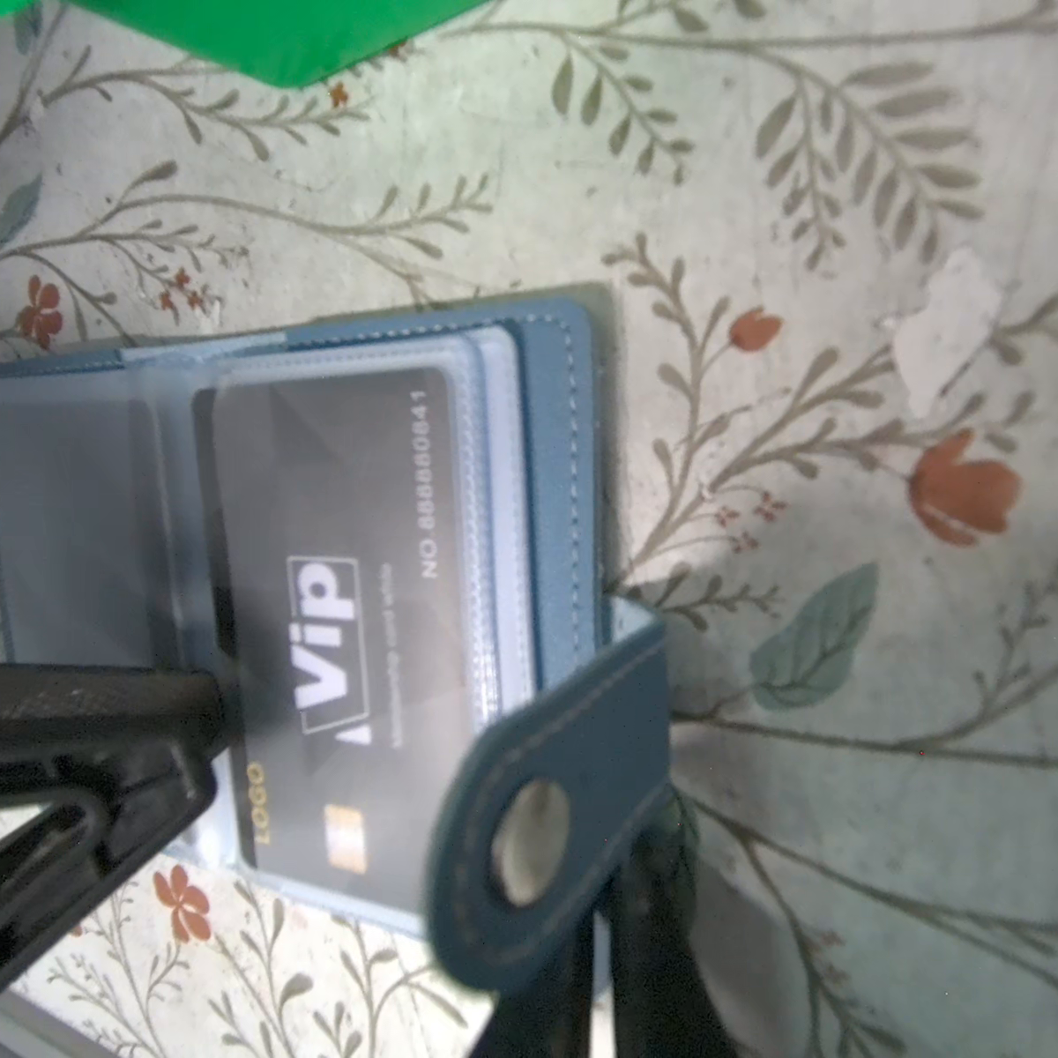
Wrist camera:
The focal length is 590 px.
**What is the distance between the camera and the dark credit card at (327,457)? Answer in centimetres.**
9.7 centimetres

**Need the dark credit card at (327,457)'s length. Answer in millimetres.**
86 millimetres

